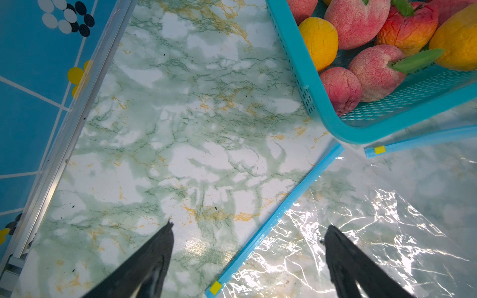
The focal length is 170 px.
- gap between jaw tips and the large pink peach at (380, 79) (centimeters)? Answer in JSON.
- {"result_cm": 22.6}
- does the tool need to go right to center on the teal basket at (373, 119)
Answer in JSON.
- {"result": true}
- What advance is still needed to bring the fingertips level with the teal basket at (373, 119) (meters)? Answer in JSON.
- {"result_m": 0.092}
